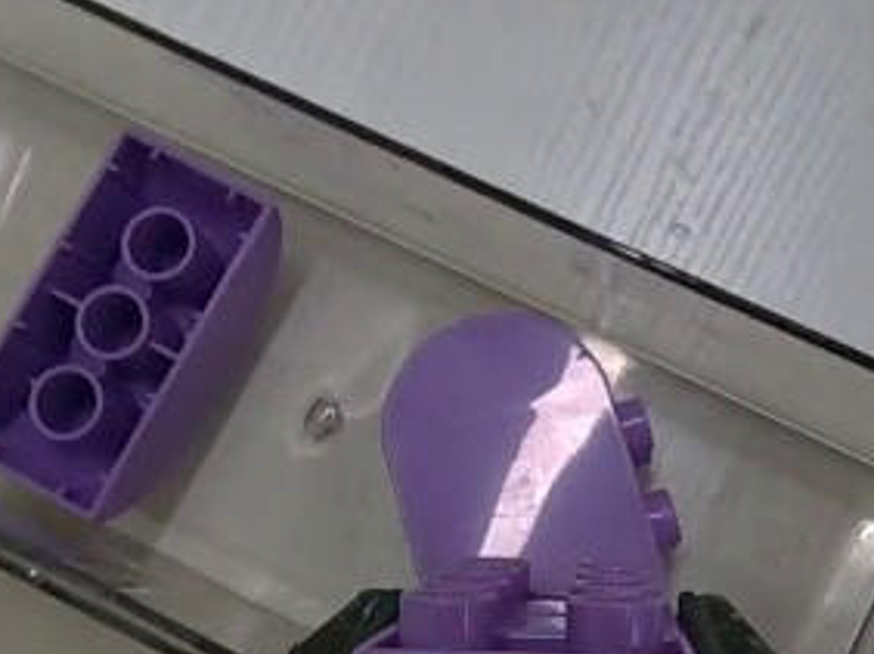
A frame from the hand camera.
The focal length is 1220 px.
> Would the purple lego at pixel 113,367 go between two walls 20 mm apart? Return a boolean.
false
> The purple lego at pixel 113,367, length end to end? Tell me briefly.
Roughly 62 mm at its longest.
> What is the distance between the camera and the purple studded block at pixel 509,450? Tell me briefly.
Around 196 mm.
